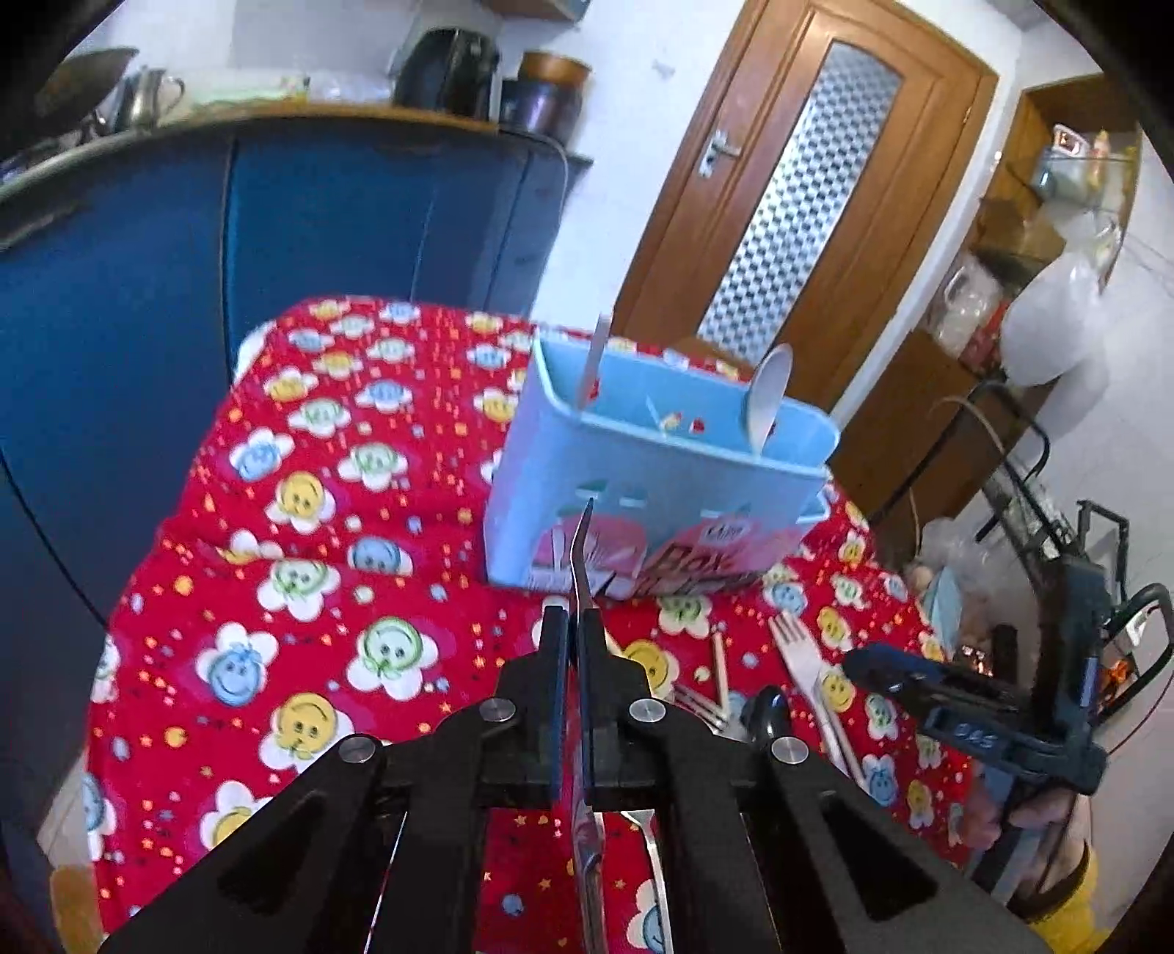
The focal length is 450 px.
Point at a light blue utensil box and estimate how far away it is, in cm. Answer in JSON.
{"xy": [652, 483], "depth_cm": 18.2}
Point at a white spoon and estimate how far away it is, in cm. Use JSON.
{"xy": [767, 392], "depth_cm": 22.5}
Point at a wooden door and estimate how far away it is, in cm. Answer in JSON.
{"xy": [793, 197], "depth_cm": 108.0}
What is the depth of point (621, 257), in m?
1.397
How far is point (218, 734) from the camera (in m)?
0.121
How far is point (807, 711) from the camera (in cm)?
22.2
